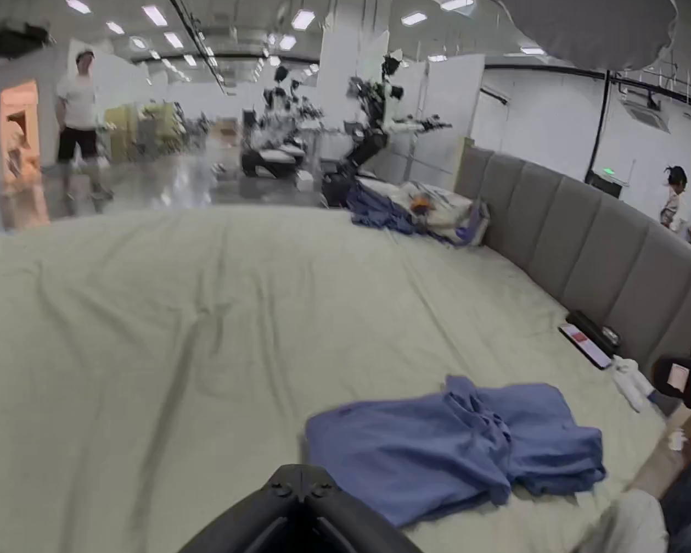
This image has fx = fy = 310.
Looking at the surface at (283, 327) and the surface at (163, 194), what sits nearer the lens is the surface at (283, 327).
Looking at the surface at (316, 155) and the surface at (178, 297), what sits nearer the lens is the surface at (178, 297).
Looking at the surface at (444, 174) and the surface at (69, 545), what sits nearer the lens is the surface at (69, 545).
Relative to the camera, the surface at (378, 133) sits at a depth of 2.64 m.
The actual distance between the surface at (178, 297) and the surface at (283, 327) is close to 0.20 m.
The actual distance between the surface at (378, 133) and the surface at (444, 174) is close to 0.79 m.
